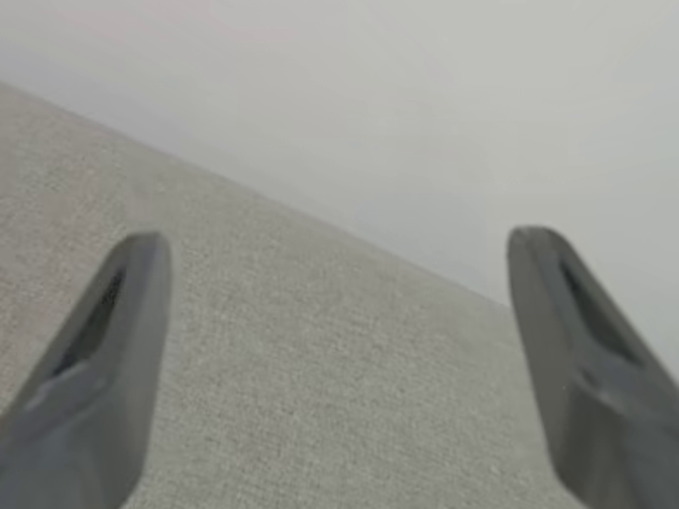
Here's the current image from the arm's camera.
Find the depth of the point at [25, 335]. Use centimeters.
31.1 cm
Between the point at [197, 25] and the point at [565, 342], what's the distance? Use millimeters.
544 mm
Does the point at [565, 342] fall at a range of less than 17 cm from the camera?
Yes
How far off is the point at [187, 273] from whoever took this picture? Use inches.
15.2 in
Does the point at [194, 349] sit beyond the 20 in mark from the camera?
No
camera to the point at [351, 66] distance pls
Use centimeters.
60.1 cm
